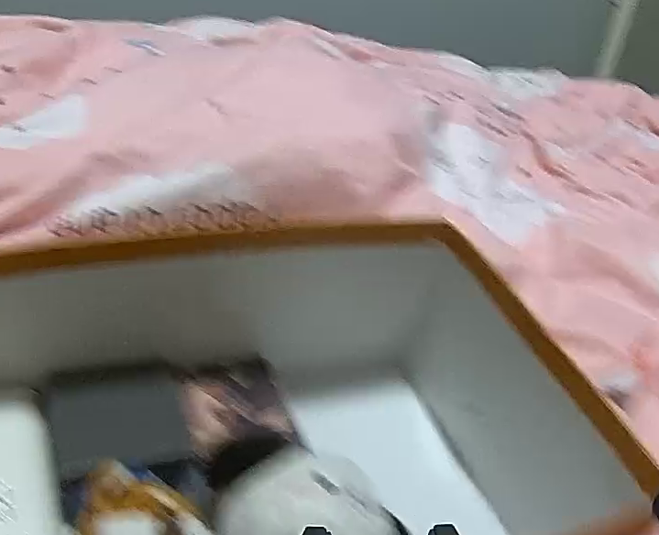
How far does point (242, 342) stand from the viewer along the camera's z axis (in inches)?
15.70

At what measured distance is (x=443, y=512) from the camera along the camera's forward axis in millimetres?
362

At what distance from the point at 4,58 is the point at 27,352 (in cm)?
54.3

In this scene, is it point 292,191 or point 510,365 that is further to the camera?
point 292,191

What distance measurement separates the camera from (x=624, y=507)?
10.84 inches

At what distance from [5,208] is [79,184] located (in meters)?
0.06

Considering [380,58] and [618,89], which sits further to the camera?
[618,89]

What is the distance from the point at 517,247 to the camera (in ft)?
1.94

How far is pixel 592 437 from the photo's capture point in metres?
0.30

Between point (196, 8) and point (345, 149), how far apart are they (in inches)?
60.99

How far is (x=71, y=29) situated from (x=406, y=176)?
24.28 inches

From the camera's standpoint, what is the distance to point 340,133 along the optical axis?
57.9cm

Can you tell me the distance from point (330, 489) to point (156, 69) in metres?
0.52

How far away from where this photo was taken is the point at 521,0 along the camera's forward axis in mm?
2074

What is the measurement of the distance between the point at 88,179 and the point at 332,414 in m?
0.28

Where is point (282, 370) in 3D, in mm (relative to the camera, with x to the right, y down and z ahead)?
(-29, 64, 424)

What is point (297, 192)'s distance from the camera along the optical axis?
54.8cm

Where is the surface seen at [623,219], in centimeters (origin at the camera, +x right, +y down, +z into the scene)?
(33.2, -6.3, 73.1)

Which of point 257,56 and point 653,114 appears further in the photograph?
point 653,114

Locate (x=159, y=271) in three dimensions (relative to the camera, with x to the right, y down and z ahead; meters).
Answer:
(-0.088, 0.001, 0.350)

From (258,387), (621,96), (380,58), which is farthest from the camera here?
(621,96)

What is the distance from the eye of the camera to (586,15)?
2115mm

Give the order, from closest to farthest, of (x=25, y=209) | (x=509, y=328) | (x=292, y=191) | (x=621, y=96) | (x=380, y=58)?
(x=509, y=328)
(x=25, y=209)
(x=292, y=191)
(x=380, y=58)
(x=621, y=96)
